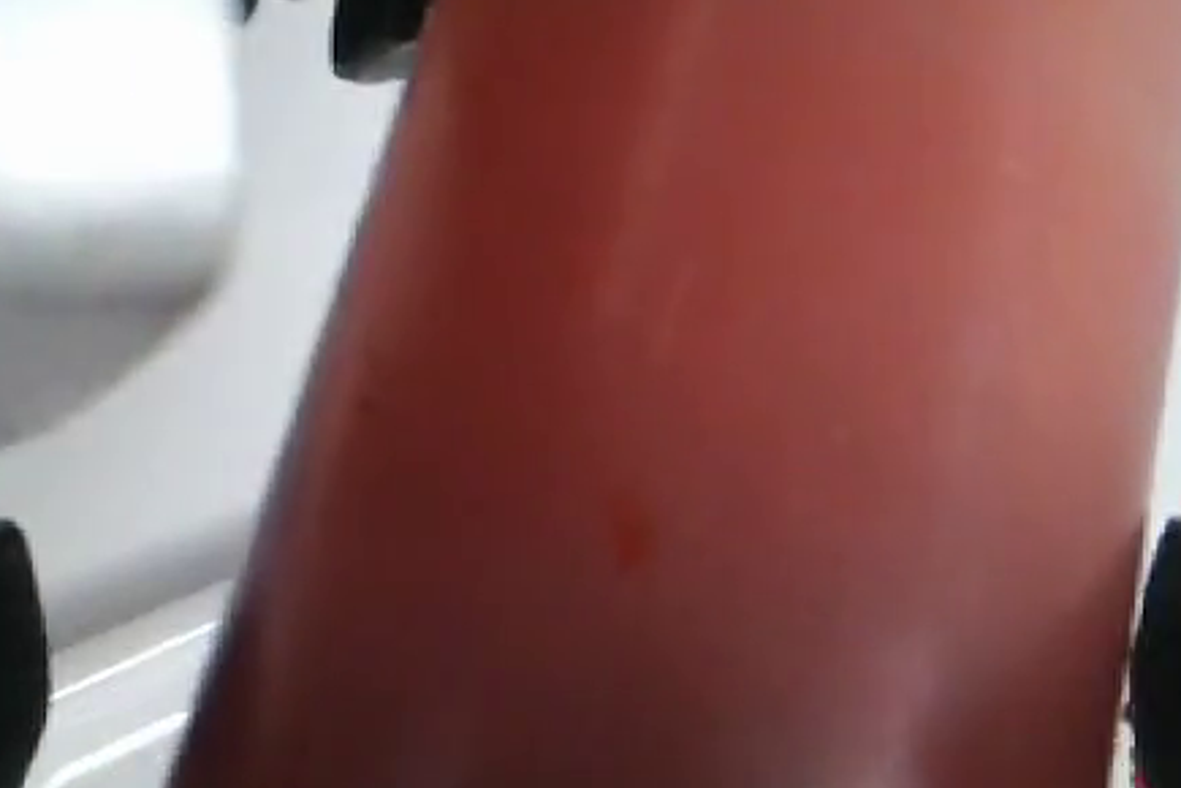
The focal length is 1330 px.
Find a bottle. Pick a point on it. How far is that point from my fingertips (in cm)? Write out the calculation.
Where the fingertips would meet: at (585, 681), depth ~ 12.0 cm
Bottle: at (731, 392), depth ~ 9.0 cm
Forward = object depth - fingertip depth = 9.0 - 12.0 = -3.0 cm
Right of the fingertips ~ 0.9 cm
Down from the fingertips ~ -2.8 cm
Total distance = sqrt(forward**2 + right**2 + down**2) = sqrt((-3.0)**2 + 0.9**2 + (-2.8)**2) = 4.2 cm
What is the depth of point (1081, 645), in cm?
9.6
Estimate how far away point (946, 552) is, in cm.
9.1
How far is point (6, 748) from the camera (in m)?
0.114
